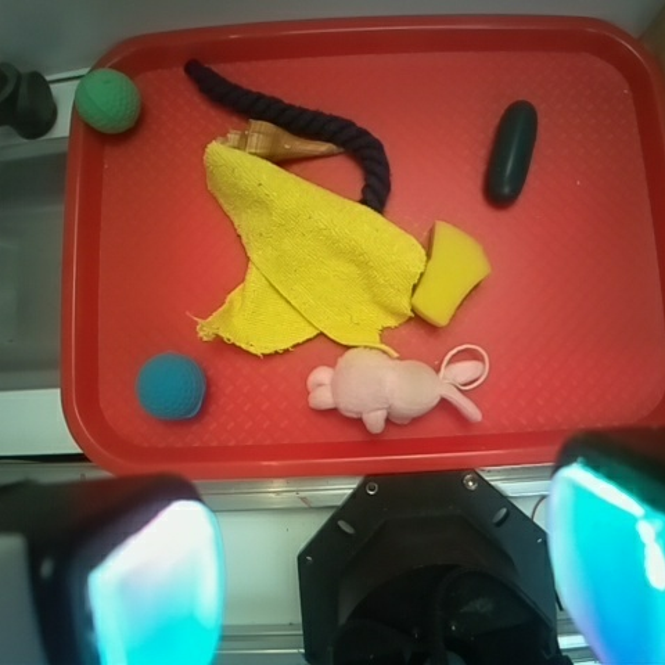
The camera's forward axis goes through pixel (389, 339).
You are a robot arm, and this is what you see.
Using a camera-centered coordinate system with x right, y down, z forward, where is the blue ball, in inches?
(-5.0, 1.1, 10.3)
